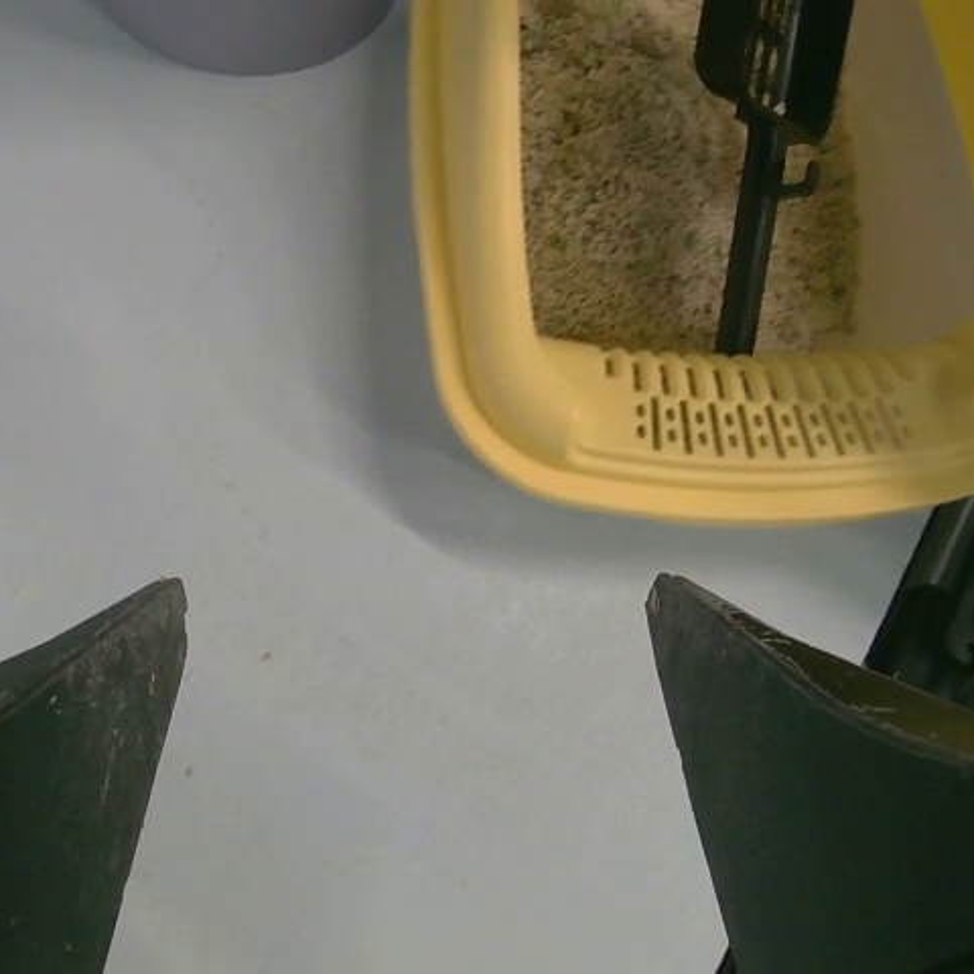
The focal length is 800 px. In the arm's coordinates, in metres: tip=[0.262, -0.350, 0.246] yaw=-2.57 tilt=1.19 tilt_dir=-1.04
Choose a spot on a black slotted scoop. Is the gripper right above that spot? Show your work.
Black slotted scoop: at (770, 55)
Going straight down, the gripper lands at: (374, 682)
Gap right in the image ≈ 0.163 m
Gap up in the image ≈ 0.255 m
Image right, in the arm's axes = (cos(yaw), sin(yaw)) = (cos(-2.57), sin(-2.57)) = (-0.841, -0.541)
Image up, in the arm's axes = (-sin(yaw), cos(yaw)) = (0.541, -0.841)
Move = gap right × image right + gap up × image up = 0.163 × (-0.841, -0.541) + 0.255 × (0.541, -0.841) = (0.001, -0.303) m
New position = tip + move = (0.262, -0.350) + (0.001, -0.303) = (0.263, -0.653) m
Distance to move = √(0.001² + (-0.303)²) = 0.303 m
Lined up (within 0.02 m)? 0.303 ≥ 0.02, so no
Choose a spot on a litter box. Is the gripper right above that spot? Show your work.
Litter box: at (903, 416)
Going straight down, the gripper lands at: (374, 682)
Gap right in the image ≈ 0.219 m
Gap up in the image ≈ 0.102 m
Image right, in the arm's axes = (cos(yaw), sin(yaw)) = (cos(-2.57), sin(-2.57)) = (-0.841, -0.541)
Image up, in the arm's axes = (-sin(yaw), cos(yaw)) = (0.541, -0.841)
Move = gap right × image right + gap up × image up = 0.219 × (-0.841, -0.541) + 0.102 × (0.541, -0.841) = (-0.129, -0.204) m
New position = tip + move = (0.262, -0.350) + (-0.129, -0.204) = (0.133, -0.554) m
Distance to move = √((-0.129)² + (-0.204)²) = 0.241 m
Lined up (within 0.02 m)? 0.241 ≥ 0.02, so no
